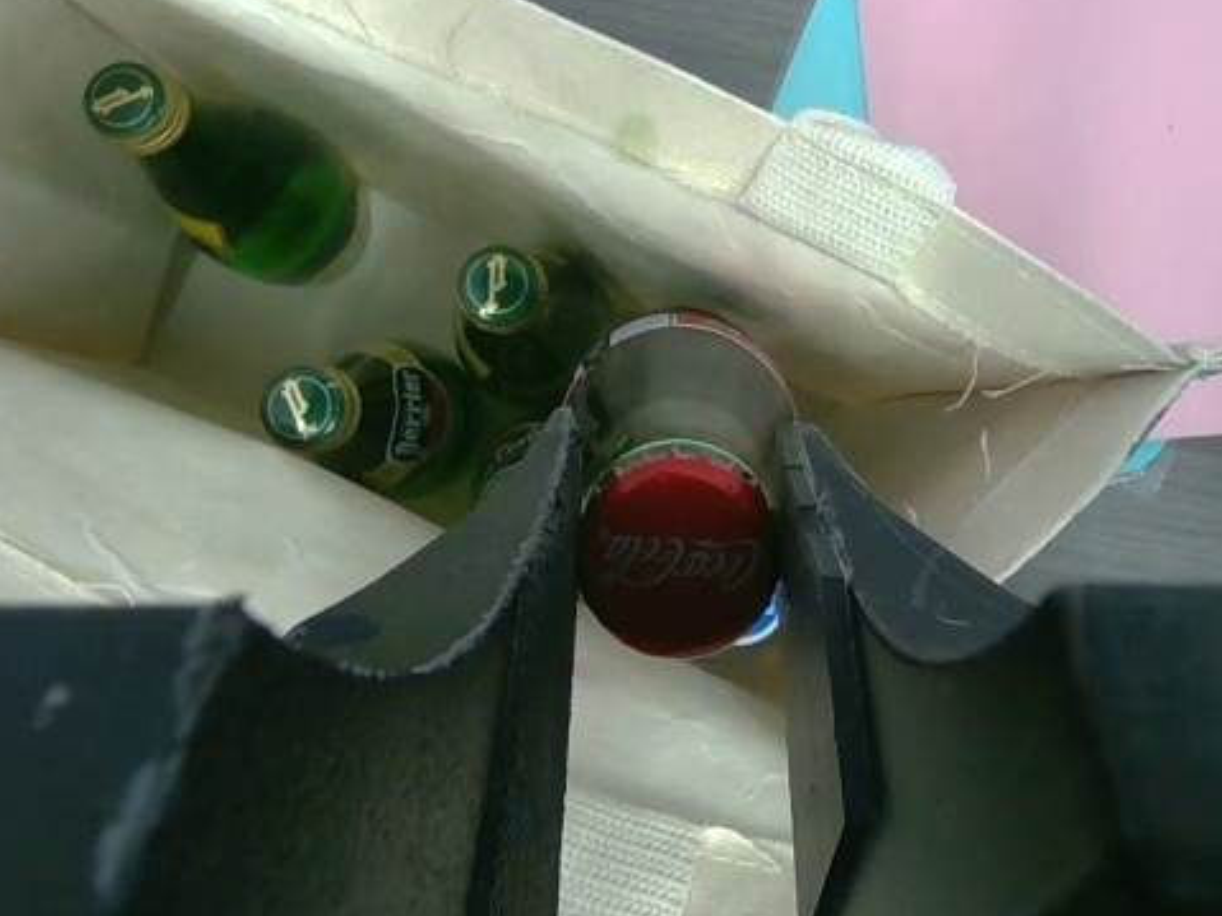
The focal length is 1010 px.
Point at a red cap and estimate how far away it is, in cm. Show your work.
Location: (679, 552)
Edge pixels: (678, 442), (678, 654)
Apparent span = 654 - 442 = 212 px
Physical span ~ 2.7 cm
Distance from the camera = focal length * physical span / apparent span = 1010 * 2.7 / 212 = 12.9 cm
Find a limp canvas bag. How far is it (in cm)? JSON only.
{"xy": [80, 455], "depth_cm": 25.0}
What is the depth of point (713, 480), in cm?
12.7
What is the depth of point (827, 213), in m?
0.22
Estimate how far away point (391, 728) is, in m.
0.05
